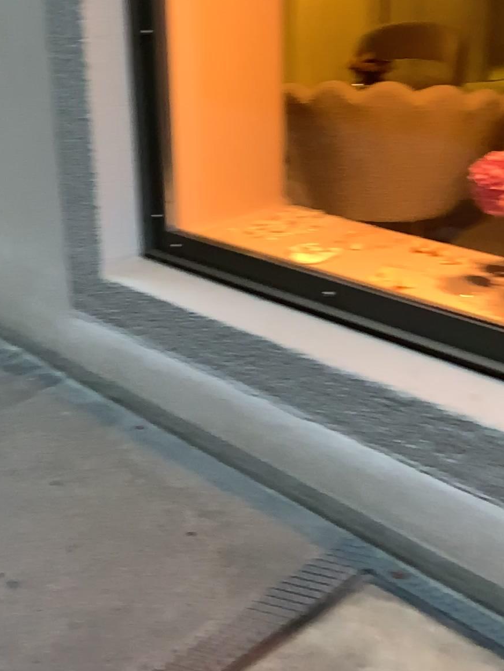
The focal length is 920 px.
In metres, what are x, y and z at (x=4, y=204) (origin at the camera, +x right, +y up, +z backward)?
(-0.73, 0.38, -2.67)

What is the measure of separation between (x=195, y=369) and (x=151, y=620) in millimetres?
652

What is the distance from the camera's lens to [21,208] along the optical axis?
2.60m

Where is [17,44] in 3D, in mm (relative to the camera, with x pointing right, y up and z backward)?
(-623, 773, -2376)

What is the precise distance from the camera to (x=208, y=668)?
164 cm

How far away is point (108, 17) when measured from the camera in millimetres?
2203

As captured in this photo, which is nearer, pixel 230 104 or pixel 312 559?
pixel 312 559

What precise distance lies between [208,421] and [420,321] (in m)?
0.60

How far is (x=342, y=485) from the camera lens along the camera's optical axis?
1958 millimetres

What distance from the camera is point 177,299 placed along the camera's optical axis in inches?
88.4

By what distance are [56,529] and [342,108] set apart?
1.86m

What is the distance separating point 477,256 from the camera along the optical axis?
231cm

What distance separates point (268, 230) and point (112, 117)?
51 cm

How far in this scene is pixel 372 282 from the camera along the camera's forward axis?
2.02 metres

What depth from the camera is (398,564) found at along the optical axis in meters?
1.89

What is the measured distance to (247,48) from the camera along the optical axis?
248 centimetres

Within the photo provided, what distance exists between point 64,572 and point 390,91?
203cm

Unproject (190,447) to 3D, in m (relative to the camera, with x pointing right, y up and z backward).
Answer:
(-0.15, -0.27, -2.29)

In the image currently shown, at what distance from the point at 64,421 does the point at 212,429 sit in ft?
1.55
